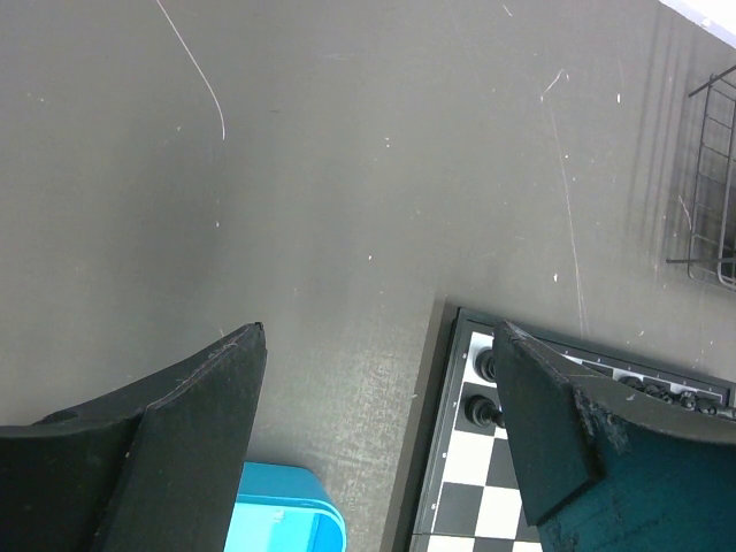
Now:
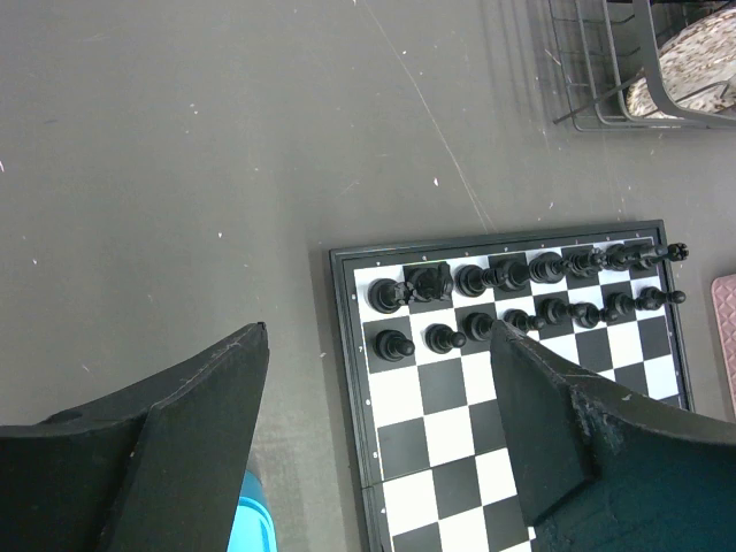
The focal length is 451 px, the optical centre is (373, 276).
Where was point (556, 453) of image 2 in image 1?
on the gripper
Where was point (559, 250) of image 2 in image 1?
[642, 377]
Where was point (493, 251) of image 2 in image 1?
[588, 358]
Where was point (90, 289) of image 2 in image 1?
[250, 264]
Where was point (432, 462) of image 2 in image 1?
[477, 532]
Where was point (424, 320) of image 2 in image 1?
hidden
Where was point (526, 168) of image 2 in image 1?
[631, 292]
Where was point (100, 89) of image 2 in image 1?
[321, 98]
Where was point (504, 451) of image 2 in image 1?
[539, 546]
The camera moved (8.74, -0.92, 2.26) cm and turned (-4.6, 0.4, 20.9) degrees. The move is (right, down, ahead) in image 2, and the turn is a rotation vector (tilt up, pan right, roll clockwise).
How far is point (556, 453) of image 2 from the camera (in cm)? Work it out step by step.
Same point in image 1: it moves with the camera, so can't triangulate
Depth by eye ≈ 9.2 cm
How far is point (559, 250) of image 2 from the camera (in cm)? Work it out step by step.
Same point in image 1: (642, 377)
Lens distortion: small
Without the rotation = (642, 377) rotated by (4.6, -0.4, -20.9) degrees = (648, 240)
Parallax in x = 648 - 559 = 89 px
Pixels from centre = 648 - 373 = 275 px
Depth = (focal length × move right - pixels from centre × move ahead) / parallax = (451 × 8.74 - 275 × 2.26) / 89 = (3941.74 - 621.5) / 89 = 3320.24 / 89 = 37.3 cm
